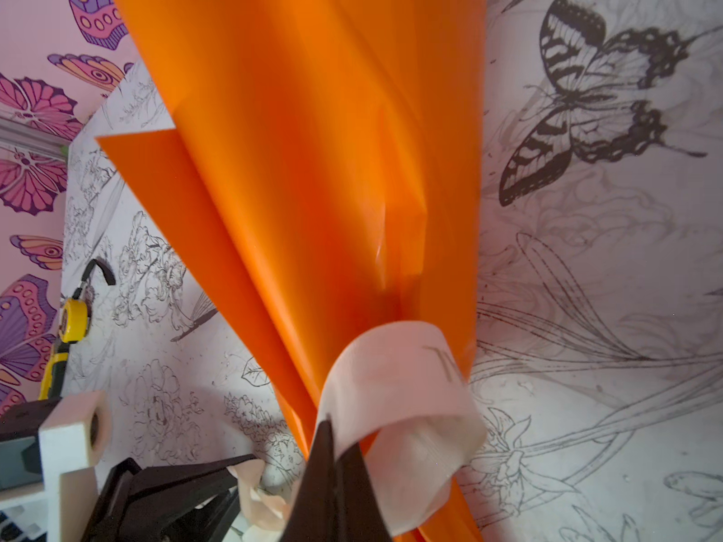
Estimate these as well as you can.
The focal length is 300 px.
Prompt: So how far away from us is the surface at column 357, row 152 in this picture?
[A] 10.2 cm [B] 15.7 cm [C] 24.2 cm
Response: A

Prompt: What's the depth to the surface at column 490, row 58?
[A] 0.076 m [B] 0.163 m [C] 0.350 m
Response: B

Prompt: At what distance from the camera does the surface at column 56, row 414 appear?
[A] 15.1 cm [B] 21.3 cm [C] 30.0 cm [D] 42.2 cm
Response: A

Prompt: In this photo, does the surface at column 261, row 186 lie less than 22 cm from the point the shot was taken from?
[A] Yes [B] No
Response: A

